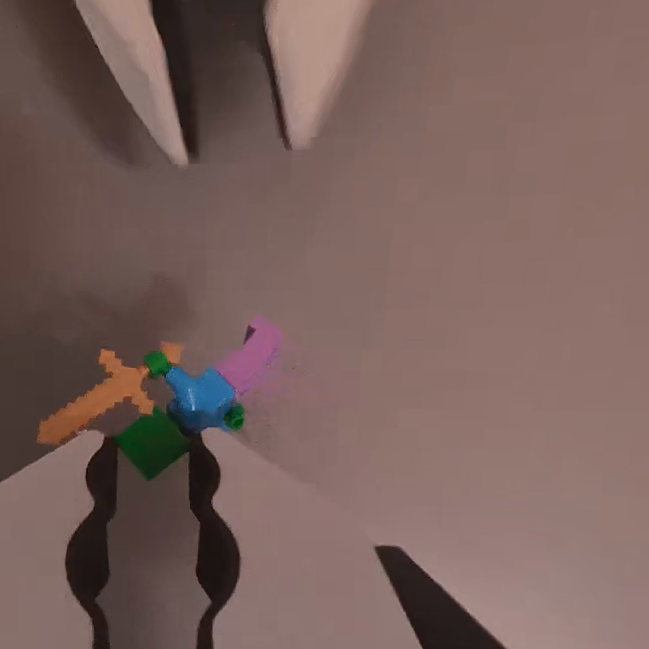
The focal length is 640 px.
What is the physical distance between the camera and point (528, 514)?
22.1 cm

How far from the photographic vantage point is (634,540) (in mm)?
223

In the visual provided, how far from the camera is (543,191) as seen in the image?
237 millimetres

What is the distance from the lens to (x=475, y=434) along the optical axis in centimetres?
22.3

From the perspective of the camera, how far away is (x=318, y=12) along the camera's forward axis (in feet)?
0.489

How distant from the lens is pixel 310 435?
0.713ft
